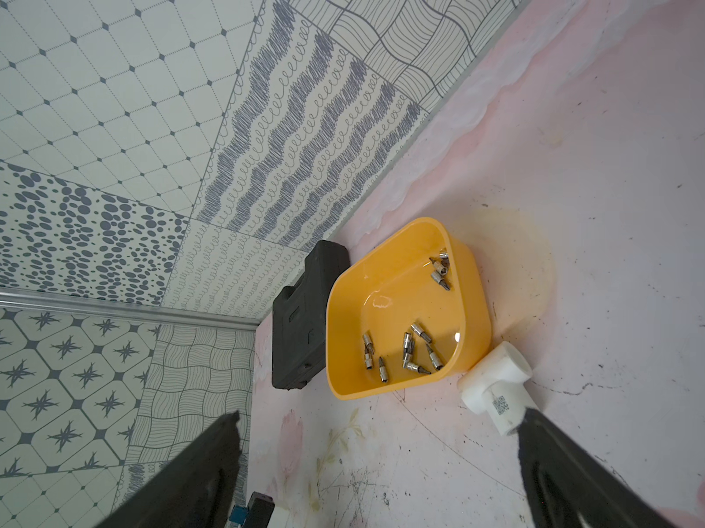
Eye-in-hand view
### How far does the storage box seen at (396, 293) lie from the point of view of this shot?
Roughly 42.9 centimetres.

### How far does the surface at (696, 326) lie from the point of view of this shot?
Roughly 17.6 centimetres.

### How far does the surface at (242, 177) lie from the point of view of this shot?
Roughly 55.0 centimetres.

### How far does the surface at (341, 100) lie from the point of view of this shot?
Roughly 45.4 centimetres.

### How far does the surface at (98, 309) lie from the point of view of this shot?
Roughly 78.7 centimetres.

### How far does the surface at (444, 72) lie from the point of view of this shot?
Roughly 43.4 centimetres.

